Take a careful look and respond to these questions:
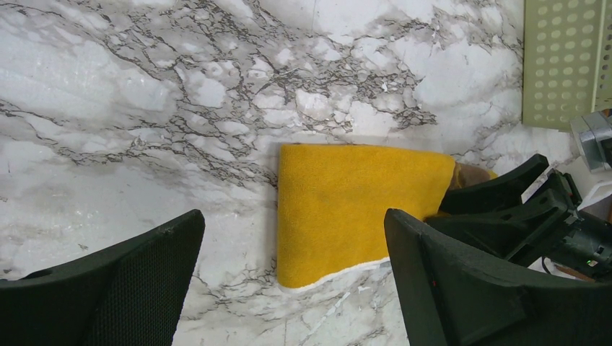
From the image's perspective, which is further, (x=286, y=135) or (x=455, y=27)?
(x=455, y=27)

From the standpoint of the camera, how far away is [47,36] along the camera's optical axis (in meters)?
0.184

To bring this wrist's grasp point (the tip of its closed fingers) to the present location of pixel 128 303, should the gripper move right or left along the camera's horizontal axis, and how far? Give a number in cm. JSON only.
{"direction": "left", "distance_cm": 4.3}

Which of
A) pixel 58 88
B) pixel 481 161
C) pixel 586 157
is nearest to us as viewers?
pixel 58 88

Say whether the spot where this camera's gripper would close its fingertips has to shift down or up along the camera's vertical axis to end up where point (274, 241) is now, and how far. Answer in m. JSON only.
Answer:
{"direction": "down", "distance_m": 0.040}

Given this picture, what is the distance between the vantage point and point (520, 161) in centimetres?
47.0

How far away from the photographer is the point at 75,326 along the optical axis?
0.219 ft

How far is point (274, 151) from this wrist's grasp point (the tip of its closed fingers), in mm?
130

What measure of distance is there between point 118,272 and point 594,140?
33.2 centimetres

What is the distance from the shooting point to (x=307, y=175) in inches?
10.51

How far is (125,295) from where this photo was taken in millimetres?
84

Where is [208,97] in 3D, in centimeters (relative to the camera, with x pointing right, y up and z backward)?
(-7.6, 6.0, -23.5)

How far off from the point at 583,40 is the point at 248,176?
0.408m

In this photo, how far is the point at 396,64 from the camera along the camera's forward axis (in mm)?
315

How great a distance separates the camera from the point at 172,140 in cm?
22.8

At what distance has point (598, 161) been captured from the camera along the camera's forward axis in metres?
0.254

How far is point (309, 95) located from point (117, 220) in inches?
7.10

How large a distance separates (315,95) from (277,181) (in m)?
0.083

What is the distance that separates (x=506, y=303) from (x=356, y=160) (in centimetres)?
23.4

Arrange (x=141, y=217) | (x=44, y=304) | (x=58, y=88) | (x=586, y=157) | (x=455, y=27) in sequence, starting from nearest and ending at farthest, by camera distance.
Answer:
1. (x=44, y=304)
2. (x=58, y=88)
3. (x=141, y=217)
4. (x=586, y=157)
5. (x=455, y=27)

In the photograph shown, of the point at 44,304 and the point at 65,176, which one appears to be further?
the point at 65,176

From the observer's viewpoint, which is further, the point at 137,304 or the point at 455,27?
the point at 455,27

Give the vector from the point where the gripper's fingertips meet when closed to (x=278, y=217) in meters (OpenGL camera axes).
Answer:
(-0.019, -0.016, -0.121)

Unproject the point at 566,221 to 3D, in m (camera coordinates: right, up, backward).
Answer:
(0.218, -0.038, -0.263)

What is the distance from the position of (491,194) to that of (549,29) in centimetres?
22.5

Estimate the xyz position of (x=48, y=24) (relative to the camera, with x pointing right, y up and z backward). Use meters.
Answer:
(-0.154, 0.090, -0.183)

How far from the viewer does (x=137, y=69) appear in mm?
209
